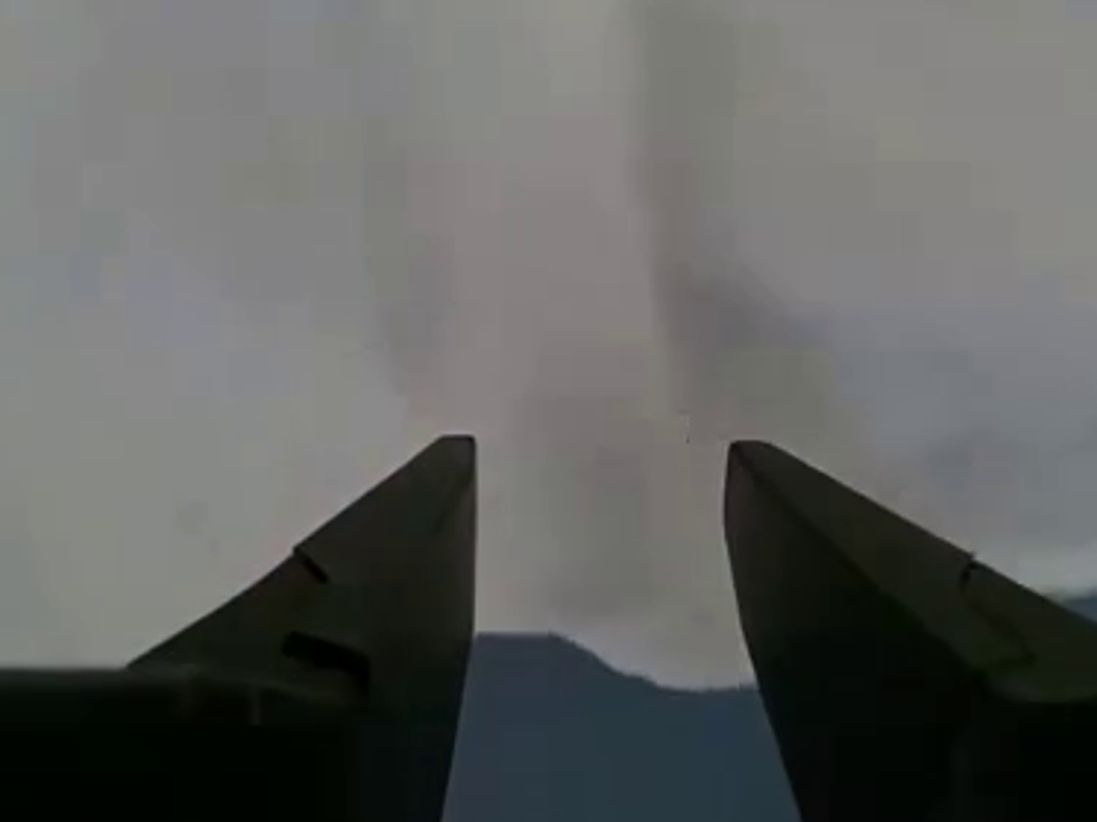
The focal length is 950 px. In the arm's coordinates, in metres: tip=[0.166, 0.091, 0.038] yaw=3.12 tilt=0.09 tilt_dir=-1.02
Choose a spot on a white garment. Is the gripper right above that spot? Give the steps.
White garment: at (192, 139)
Going straight down, the gripper lands at: (583, 351)
Offset right in the image ≈ -0.060 m
Offset up in the image ≈ 0.035 m
Image right, in the arm's axes = (cos(yaw), sin(yaw)) = (cos(3.12), sin(3.12)) = (-1.000, 0.022)
Image up, in the arm's axes = (-sin(yaw), cos(yaw)) = (-0.022, -1.000)
Move = offset right × image right + offset up × image up = -0.060 × (-1.000, 0.022) + 0.035 × (-0.022, -1.000) = (0.059, -0.036) m
Target = tip + move = (0.166, 0.091) + (0.059, -0.036) = (0.225, 0.055) m
Length of the move = √(0.059² + (-0.036)²) = 0.069 m
Lined up (within 0.02 m)? 0.069 ≥ 0.02, so no
